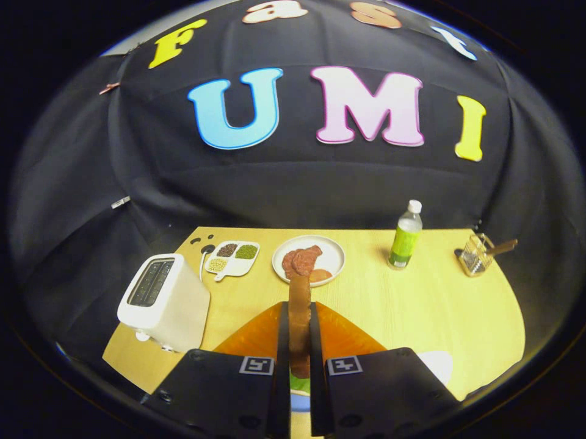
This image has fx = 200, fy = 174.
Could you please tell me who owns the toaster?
I'm sorry, but the photo can't show who owns the toaster.
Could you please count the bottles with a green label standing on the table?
There is one bottle with a green label on the table.
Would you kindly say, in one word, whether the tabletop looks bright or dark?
Bright
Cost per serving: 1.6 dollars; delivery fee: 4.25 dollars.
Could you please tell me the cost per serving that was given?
The cost per serving given is 1.6 dollars.
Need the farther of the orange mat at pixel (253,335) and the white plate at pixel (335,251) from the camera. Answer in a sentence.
Of the orange mat at pixel (253,335) and the white plate at pixel (335,251), the camera is farther from the white plate.
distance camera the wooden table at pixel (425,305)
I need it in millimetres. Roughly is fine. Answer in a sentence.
The estimated depth of the wooden table at pixel (425,305) from the camera is 354 mm.
